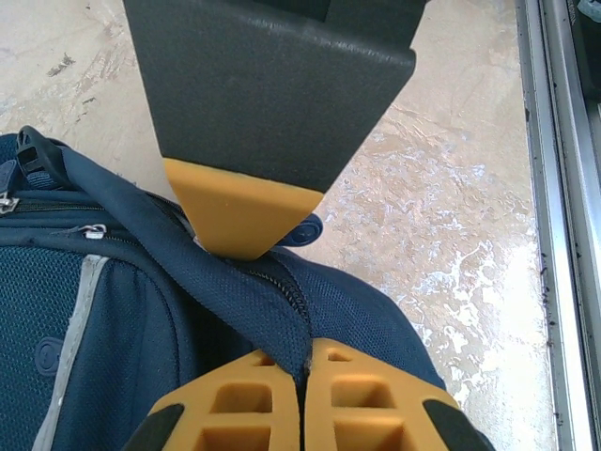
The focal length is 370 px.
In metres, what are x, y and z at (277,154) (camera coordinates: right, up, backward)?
(-0.004, 0.014, -0.074)

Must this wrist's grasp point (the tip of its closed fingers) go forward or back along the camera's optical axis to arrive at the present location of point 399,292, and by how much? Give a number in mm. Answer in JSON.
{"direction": "forward", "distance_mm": 124}

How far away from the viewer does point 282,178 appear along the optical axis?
7.9 centimetres

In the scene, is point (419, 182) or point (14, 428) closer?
point (14, 428)

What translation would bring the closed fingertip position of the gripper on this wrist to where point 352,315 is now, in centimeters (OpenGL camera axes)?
(1.5, 0.8, -0.9)

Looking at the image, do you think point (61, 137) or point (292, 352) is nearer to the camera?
point (292, 352)

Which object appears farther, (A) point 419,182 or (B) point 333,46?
(A) point 419,182

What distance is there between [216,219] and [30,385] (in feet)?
0.332

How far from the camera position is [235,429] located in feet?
0.191

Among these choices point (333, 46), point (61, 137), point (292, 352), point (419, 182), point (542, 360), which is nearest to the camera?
point (333, 46)

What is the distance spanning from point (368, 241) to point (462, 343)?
0.079 meters

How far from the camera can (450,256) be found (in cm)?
22.3

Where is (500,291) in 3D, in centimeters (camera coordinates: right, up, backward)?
(11.7, -4.0, -21.0)

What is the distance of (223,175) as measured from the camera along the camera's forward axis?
0.251ft

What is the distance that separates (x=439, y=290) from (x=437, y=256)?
2.2 cm

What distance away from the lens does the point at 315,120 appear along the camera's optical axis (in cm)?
6.7

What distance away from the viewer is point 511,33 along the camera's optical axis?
0.302 metres

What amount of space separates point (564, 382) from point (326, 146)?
19.8cm

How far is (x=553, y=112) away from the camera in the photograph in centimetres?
26.8

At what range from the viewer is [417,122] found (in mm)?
273

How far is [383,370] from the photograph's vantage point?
0.072m

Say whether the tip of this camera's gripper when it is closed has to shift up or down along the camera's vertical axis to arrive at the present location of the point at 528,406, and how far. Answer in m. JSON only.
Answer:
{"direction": "down", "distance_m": 0.058}

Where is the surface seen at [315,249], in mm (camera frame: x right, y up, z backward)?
(12, -17, -238)

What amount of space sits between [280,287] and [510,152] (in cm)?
22.5

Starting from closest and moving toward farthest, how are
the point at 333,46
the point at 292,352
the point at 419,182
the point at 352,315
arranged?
the point at 333,46 → the point at 292,352 → the point at 352,315 → the point at 419,182

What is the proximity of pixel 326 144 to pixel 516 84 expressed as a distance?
27.7 cm

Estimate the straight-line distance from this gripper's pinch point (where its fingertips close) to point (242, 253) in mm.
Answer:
32
